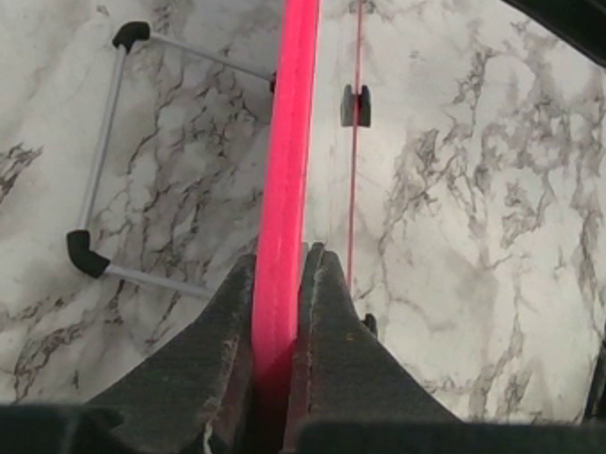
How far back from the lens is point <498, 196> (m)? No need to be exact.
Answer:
About 0.59m from the camera.
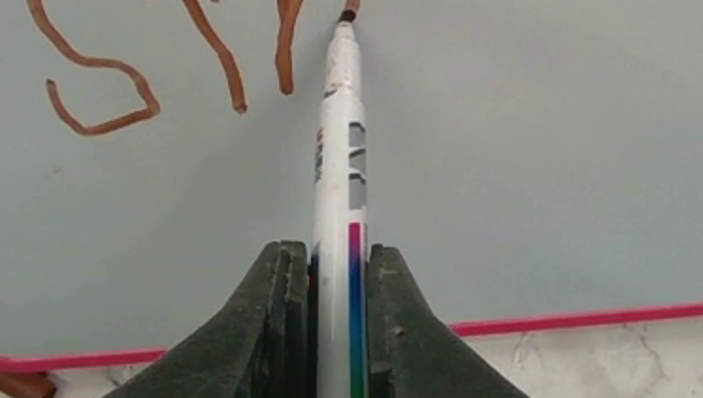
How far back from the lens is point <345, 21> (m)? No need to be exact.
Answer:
About 0.20m from the camera.
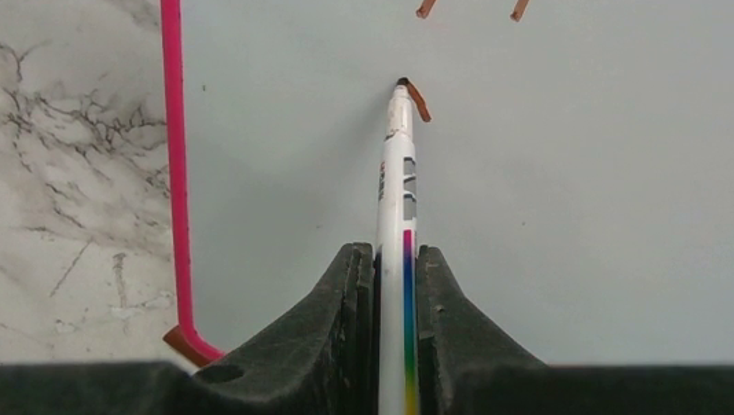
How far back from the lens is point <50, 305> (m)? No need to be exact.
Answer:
About 0.29m from the camera.
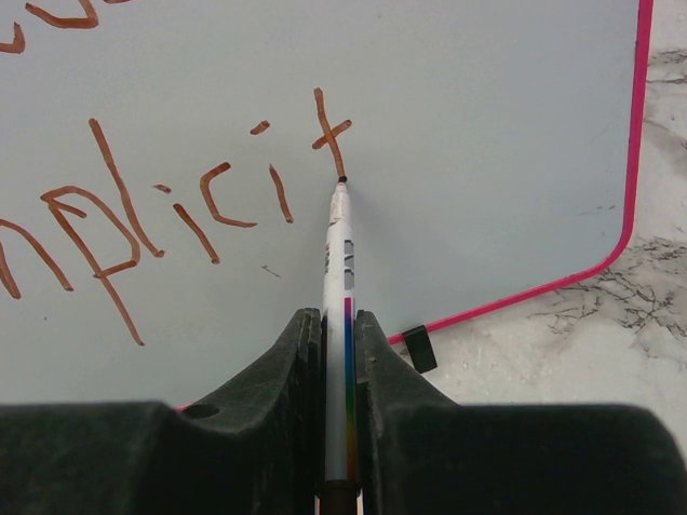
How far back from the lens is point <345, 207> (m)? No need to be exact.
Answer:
About 0.18m from the camera.
